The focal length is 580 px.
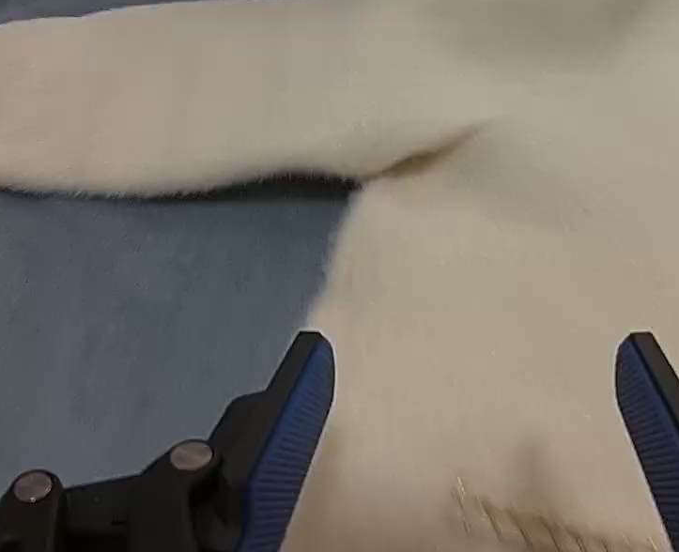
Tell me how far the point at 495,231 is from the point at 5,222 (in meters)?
0.251

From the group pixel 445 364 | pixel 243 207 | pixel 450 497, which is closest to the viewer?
pixel 450 497

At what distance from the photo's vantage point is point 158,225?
266mm

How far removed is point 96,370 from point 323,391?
15.0 cm

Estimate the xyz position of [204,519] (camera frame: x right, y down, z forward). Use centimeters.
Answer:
(-2.1, 3.5, 7.7)

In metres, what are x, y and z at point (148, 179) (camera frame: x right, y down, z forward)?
(-0.095, -0.044, 0.271)

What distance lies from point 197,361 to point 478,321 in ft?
0.369

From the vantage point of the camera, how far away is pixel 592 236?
0.759 ft

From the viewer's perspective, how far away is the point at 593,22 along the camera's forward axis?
11.37 inches

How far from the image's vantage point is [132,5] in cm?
37.4

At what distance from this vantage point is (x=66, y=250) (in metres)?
0.261

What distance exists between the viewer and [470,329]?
0.706 feet

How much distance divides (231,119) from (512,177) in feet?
0.466

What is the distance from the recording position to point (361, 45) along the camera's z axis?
0.300 m

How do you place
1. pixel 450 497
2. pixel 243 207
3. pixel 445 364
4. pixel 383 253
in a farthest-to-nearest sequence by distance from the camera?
pixel 243 207
pixel 383 253
pixel 445 364
pixel 450 497

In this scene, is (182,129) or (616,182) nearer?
(616,182)

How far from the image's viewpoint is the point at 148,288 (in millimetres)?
248

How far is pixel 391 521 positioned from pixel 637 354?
0.371 feet

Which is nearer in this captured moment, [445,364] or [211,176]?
[445,364]

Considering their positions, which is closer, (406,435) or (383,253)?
(406,435)

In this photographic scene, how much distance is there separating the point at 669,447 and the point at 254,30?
0.322 m

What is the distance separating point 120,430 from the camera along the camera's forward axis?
21.4 centimetres

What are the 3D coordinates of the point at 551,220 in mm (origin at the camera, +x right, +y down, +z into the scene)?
(92, -23, 237)
